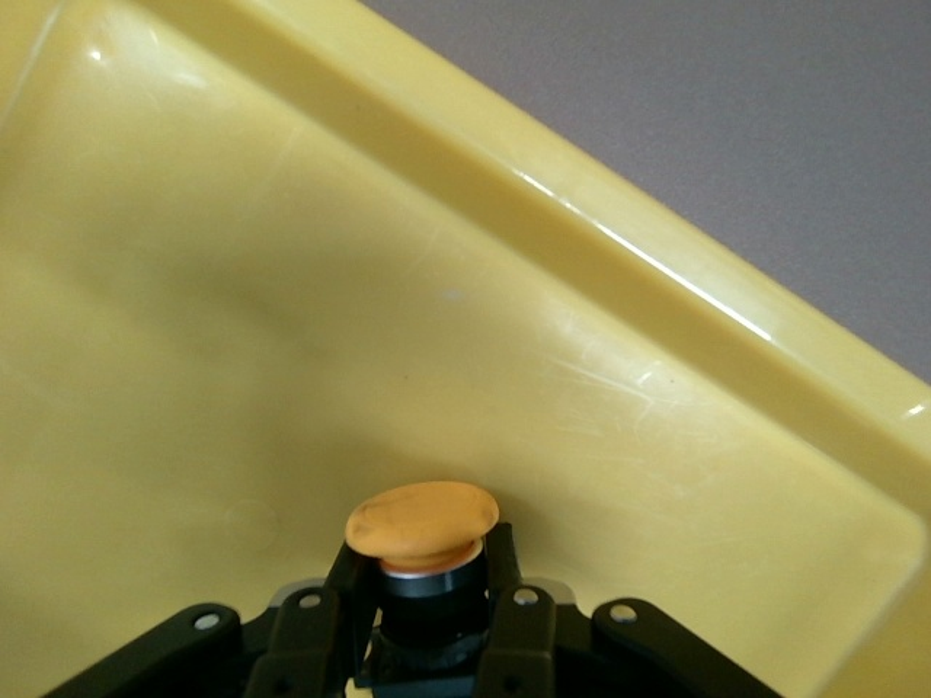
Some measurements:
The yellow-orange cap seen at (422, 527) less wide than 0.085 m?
Yes
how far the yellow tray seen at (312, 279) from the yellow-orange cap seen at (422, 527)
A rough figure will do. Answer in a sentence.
The segment joining the yellow tray seen at (312, 279) and the yellow-orange cap seen at (422, 527) has a length of 0.07 m.
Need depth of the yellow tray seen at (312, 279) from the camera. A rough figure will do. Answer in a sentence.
Along the camera's viewing axis, the yellow tray seen at (312, 279) is 0.15 m out.
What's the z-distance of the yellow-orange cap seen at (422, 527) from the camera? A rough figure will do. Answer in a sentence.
Along the camera's viewing axis, the yellow-orange cap seen at (422, 527) is 0.13 m out.
